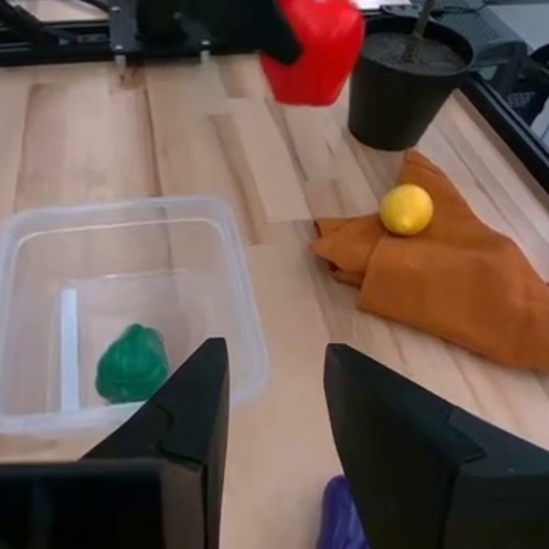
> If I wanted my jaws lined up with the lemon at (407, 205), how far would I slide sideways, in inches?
5.8 inches right
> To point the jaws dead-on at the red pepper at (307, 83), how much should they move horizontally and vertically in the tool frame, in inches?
1.2 inches right / 2.4 inches up
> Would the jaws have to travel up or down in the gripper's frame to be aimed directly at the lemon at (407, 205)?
down
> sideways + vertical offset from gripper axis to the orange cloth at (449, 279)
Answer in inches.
6.3 inches right / 3.1 inches down
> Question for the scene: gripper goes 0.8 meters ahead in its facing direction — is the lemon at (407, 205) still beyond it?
no
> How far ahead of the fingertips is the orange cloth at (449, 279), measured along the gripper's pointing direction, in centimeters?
26.1 centimeters
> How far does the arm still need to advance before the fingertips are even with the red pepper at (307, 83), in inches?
7.1 inches
